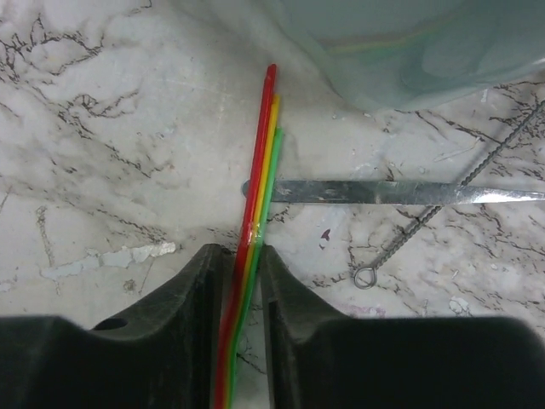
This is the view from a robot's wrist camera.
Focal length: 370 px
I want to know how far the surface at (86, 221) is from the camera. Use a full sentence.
The surface at (86, 221) sits 15.1 cm from the camera.
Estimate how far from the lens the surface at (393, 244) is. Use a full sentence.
Measured from the camera, the surface at (393, 244) is 15.2 cm away.
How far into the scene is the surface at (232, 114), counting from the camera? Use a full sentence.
Looking through the camera, the surface at (232, 114) is about 15.0 cm away.
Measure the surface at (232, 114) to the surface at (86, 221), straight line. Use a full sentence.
From the surface at (232, 114) to the surface at (86, 221) it is 7.6 cm.
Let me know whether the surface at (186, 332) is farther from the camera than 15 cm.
No
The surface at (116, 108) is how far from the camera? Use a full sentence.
Looking through the camera, the surface at (116, 108) is about 14.9 cm away.
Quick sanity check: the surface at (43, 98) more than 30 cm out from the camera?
No
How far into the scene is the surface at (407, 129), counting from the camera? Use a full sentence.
The estimated depth of the surface at (407, 129) from the camera is 15.1 cm.
